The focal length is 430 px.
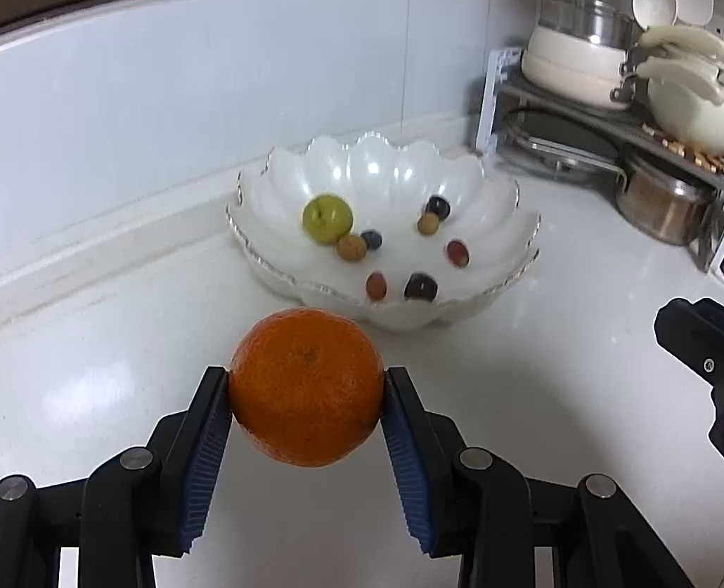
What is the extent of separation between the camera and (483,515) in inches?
2.61

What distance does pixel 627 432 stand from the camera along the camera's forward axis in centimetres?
28.7

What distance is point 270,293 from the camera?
381 mm

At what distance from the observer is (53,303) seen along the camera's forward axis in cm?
34.4

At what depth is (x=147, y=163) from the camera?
0.358 meters

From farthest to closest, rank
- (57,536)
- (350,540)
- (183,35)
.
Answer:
(183,35) > (350,540) > (57,536)

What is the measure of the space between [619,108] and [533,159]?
189 millimetres

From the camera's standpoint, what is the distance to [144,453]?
0.074m

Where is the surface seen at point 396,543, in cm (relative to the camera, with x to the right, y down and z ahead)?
(2.5, 15.0, 22.9)

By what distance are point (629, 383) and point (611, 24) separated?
17.04 inches

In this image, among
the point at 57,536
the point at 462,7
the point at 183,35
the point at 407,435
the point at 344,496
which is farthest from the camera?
the point at 462,7

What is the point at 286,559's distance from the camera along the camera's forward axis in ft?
0.708

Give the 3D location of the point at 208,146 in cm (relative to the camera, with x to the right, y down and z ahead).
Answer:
(-15.1, -14.7, 39.4)

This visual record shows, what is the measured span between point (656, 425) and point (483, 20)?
583mm

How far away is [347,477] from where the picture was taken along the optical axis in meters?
0.260

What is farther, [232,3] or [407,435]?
[232,3]

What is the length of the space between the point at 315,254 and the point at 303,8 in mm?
256

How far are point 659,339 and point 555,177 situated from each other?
0.522m

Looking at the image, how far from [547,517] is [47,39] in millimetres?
403

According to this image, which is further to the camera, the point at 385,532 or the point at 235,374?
the point at 385,532

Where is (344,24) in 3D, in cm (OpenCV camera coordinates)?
(-1.1, -29.5, 40.9)

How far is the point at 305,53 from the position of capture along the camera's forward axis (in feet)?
1.321
